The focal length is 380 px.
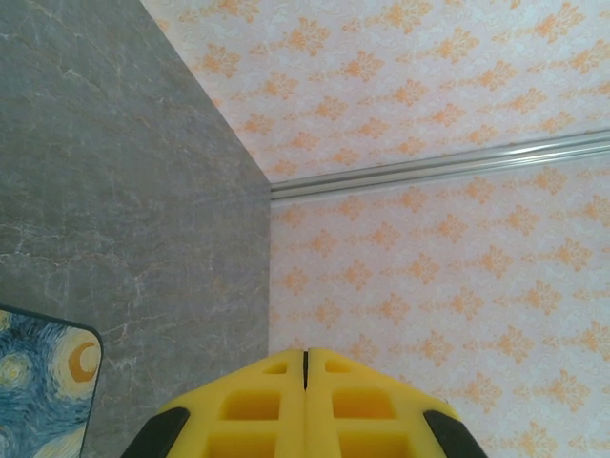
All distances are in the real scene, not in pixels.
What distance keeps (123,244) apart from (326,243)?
478 millimetres

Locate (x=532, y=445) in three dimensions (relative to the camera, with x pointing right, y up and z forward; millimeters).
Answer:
(339, -314, 542)

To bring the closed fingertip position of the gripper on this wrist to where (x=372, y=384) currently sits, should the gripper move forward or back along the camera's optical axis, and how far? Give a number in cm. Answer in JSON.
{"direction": "back", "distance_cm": 2.2}

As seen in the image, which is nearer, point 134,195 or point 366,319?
point 134,195

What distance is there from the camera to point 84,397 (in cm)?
18.9

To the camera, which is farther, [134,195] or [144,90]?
[144,90]

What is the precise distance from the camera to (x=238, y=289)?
0.561 metres

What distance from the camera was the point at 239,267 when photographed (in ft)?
1.885

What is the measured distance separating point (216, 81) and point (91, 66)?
0.236 meters

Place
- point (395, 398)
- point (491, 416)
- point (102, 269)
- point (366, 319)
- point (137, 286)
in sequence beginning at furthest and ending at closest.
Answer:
point (366, 319), point (491, 416), point (137, 286), point (102, 269), point (395, 398)

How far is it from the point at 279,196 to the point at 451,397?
0.493m

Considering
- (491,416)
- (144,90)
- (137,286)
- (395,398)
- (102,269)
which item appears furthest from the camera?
(491,416)

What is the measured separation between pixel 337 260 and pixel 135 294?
0.459m

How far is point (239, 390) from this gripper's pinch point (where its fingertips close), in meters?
0.027

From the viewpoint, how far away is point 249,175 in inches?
26.22

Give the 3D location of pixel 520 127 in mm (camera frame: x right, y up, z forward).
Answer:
(389, 181, 656)

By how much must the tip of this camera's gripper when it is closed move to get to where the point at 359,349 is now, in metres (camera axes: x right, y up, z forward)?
(0.104, -0.177, 0.570)

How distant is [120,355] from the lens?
1.036ft

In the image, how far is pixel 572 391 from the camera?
0.555 metres

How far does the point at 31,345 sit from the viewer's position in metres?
0.166

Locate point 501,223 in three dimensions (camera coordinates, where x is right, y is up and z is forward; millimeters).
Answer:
(365, 11, 675)

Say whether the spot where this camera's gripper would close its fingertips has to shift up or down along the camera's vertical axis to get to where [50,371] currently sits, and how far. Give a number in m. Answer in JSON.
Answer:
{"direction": "down", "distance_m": 0.031}

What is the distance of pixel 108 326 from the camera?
307 millimetres

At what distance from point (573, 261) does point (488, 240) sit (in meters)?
0.133

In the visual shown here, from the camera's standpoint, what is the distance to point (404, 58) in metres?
0.514

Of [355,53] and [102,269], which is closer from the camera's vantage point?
[102,269]

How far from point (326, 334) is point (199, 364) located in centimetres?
30.9
